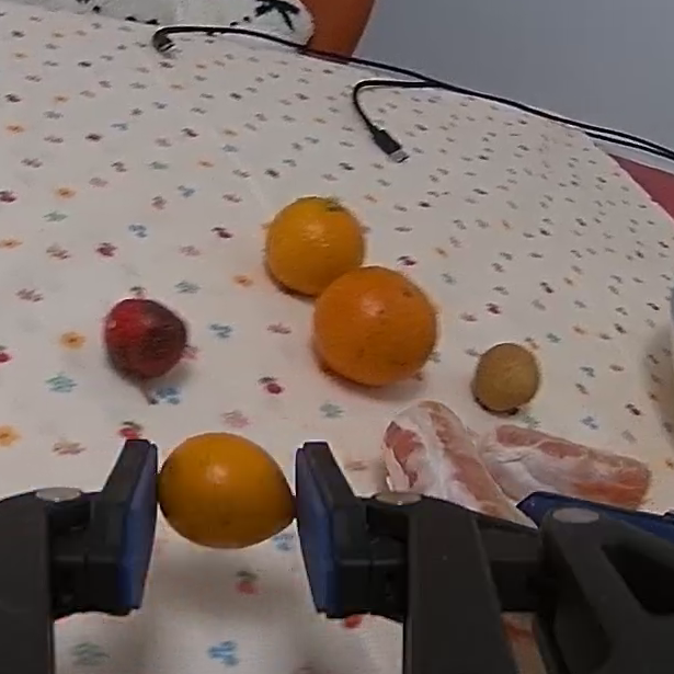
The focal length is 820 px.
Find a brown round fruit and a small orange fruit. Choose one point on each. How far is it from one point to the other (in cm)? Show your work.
Brown round fruit: pixel (510, 379), depth ≈ 29.0 cm
Small orange fruit: pixel (376, 324), depth ≈ 26.8 cm
Gap in the image plane ≈ 6.0 cm
Depth gap = 29.0 − 26.8 = 2.2 cm
Distance = √(gap in the image plane² + depth gap²) = √(6.0² + 2.2²) = 6.4 cm
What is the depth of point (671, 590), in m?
0.080
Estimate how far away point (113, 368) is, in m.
0.252
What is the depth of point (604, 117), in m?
1.215
